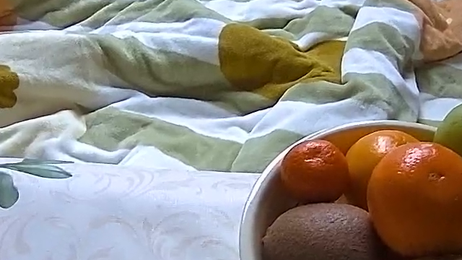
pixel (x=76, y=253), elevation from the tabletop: 0.0 cm
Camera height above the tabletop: 24.3 cm
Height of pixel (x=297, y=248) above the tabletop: 3.7 cm
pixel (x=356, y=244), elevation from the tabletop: 4.6 cm
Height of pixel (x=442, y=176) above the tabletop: 8.5 cm
